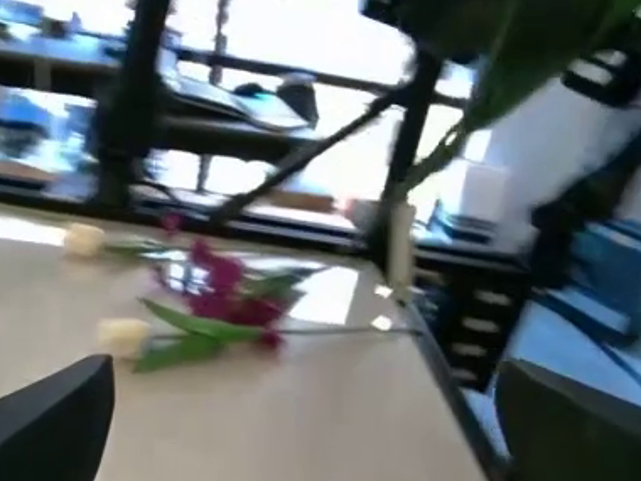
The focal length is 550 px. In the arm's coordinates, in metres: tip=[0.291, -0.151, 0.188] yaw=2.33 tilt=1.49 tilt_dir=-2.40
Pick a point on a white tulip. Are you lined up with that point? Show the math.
White tulip: pixel (123, 335)
Where the gripper would land if lowered vertically: below the image
Offset right in the image: about -0.085 m
Offset up in the image: about 0.284 m
Image right, in the arm's axes = (cos(yaw), sin(yaw)) = (cos(2.33), sin(2.33)) = (-0.688, 0.725)
Image up, in the arm's axes = (-sin(yaw), cos(yaw)) = (-0.725, -0.688)
Move = offset right * image right + offset up * image up = -0.085 * (-0.688, 0.725) + 0.284 * (-0.725, -0.688) = (-0.147, -0.257) m
Goal = tip + move = (0.291, -0.151) + (-0.147, -0.257) = (0.144, -0.408) m
Length of the move = sqrt((-0.147)^2 + (-0.257)^2) = 0.296 m
Lined up (within 0.02 m)? 0.296 >= 0.02, so no
